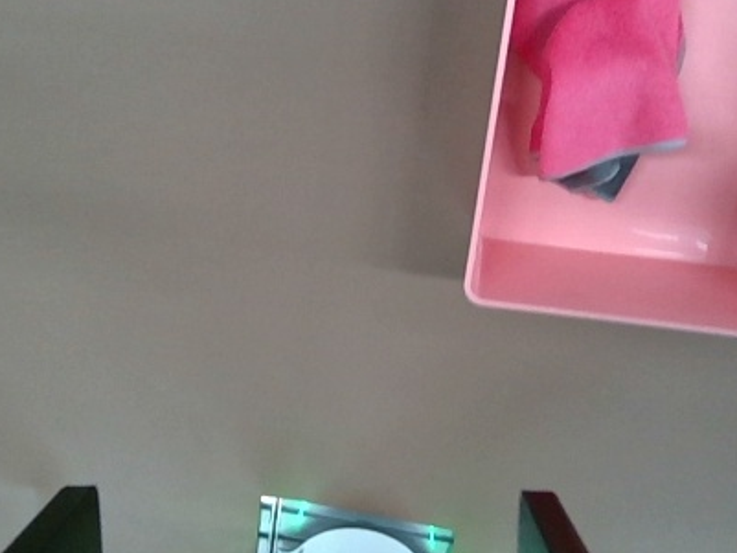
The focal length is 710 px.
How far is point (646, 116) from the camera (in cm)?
46.8
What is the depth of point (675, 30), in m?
0.471
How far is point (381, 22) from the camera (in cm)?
52.0
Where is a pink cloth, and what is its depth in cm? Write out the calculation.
Pixel: (600, 22)
Opposite edges: (531, 66), (677, 61)
Apparent size = √((677 − 531)² + (66 − 61)²) = 146 px
Physical size ≈ 9.4 cm
Depth = focal length × physical size / apparent size = 710 × 9.4 / 146 = 45.7 cm
